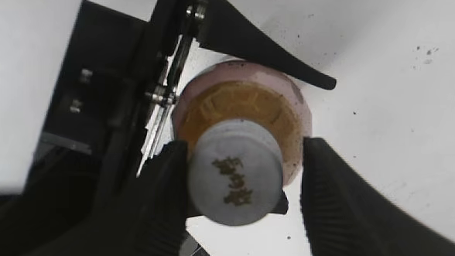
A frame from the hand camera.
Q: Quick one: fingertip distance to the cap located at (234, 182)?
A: Estimated at 9 millimeters.
